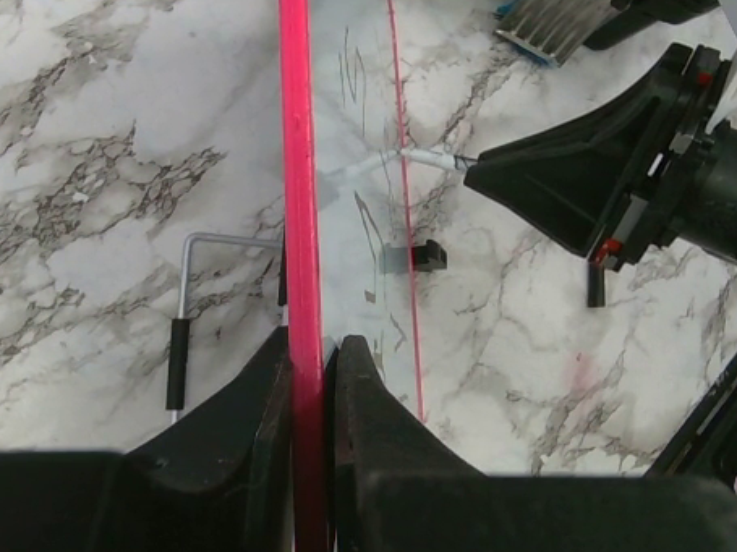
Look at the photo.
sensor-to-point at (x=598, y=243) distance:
32.9 centimeters
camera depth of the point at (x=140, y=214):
37.1 centimeters
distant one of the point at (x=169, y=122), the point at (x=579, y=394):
the point at (x=579, y=394)
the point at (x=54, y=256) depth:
34.7 centimeters
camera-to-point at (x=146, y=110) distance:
38.2 centimeters
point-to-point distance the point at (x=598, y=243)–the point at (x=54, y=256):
29.5 centimeters
